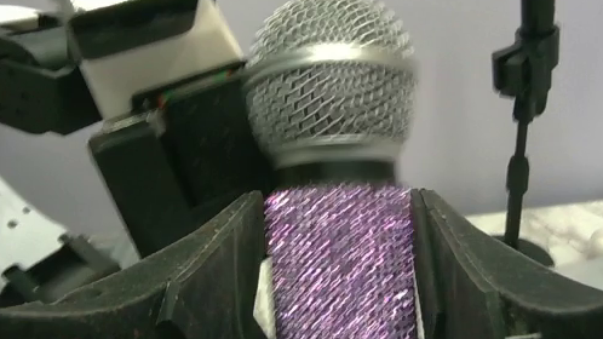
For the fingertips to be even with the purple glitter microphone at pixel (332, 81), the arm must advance 0.016 metres.
